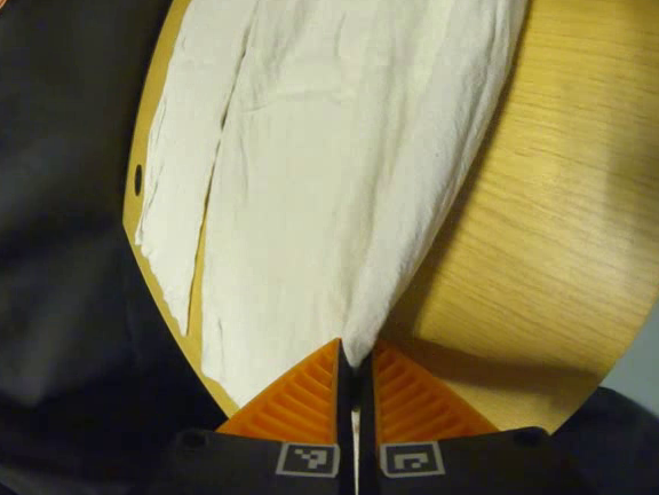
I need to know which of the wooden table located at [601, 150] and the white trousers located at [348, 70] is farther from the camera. The farther one is the white trousers.
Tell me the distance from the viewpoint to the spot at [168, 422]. The depth is 610 mm.
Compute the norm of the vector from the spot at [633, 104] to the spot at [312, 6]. Just about 180 mm.
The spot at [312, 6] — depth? It's 168 mm away.
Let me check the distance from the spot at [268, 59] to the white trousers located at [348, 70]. My estimate is 82 mm.
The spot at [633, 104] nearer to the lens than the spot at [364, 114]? Yes
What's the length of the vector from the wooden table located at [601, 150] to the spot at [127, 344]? Somewhere around 806 mm.
